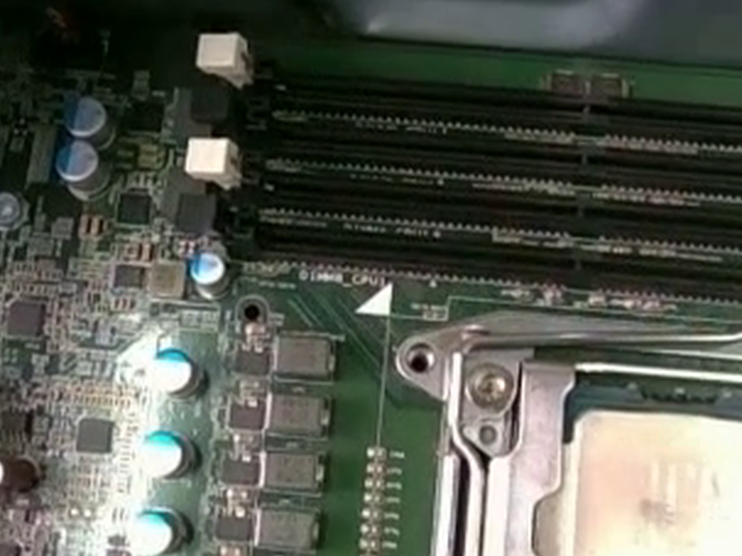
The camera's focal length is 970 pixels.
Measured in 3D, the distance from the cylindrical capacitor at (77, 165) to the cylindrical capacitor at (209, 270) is 33 mm.
